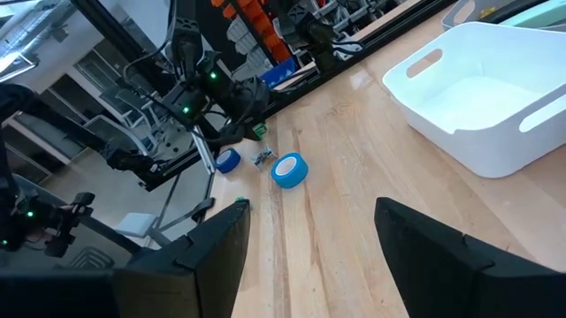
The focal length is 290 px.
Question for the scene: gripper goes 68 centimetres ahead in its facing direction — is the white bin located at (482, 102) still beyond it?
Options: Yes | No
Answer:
No
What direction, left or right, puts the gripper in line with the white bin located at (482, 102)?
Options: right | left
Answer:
right
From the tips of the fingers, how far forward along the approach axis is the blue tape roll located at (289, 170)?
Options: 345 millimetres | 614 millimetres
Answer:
345 millimetres
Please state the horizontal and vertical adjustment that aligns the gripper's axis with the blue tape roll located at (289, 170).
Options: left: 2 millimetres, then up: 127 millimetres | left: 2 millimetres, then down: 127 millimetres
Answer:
left: 2 millimetres, then down: 127 millimetres
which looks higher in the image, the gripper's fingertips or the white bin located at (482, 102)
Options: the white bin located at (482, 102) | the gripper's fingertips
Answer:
the white bin located at (482, 102)
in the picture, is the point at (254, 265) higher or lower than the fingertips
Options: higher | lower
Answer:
lower
